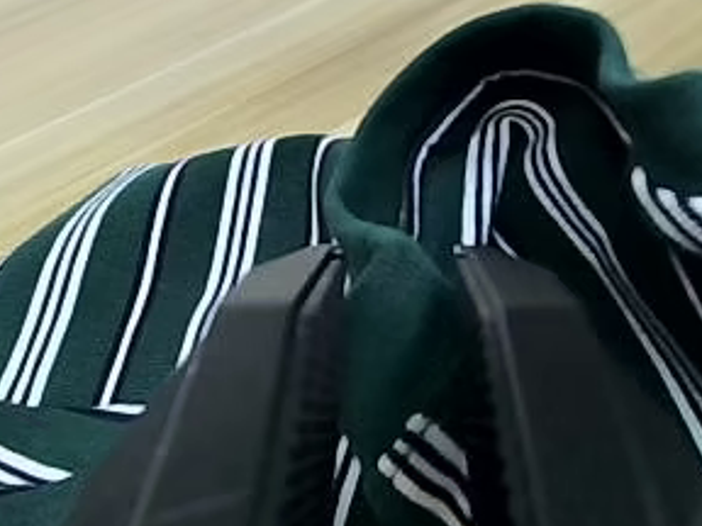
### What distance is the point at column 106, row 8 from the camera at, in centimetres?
Its depth is about 31.9 cm.

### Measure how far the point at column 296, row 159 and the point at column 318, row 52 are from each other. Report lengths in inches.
I'd say 3.9 in.

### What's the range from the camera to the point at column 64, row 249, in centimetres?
17.4 cm or so.

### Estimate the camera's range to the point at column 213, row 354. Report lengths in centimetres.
I'd estimate 7.6 cm.

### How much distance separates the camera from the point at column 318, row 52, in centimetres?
Roughly 26.4 cm.

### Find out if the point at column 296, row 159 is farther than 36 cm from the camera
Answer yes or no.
no

